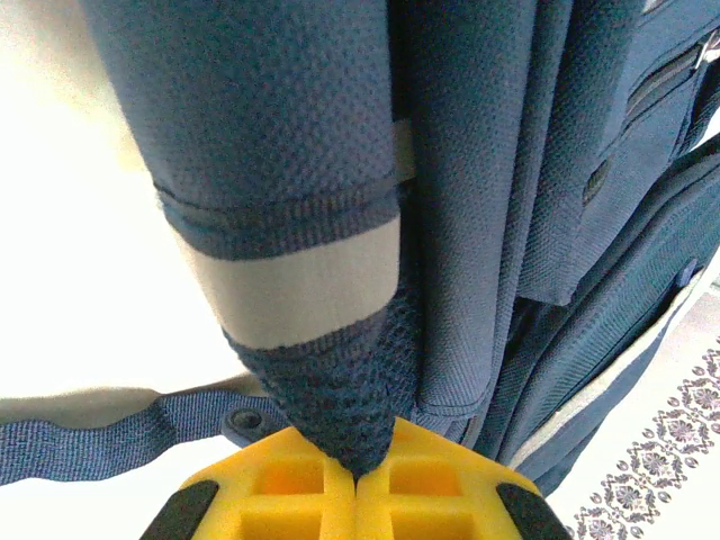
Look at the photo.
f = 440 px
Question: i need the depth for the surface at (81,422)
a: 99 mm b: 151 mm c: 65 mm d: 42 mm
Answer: b

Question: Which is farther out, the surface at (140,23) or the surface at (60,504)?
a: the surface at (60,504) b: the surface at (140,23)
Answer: a

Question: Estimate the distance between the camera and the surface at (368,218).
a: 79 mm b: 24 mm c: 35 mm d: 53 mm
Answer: d

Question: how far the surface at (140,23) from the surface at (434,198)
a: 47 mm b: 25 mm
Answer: a

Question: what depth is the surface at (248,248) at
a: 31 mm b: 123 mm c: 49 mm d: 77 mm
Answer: c

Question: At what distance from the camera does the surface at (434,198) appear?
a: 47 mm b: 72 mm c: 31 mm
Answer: b

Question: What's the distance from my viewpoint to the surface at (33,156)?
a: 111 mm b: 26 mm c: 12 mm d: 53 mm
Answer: a

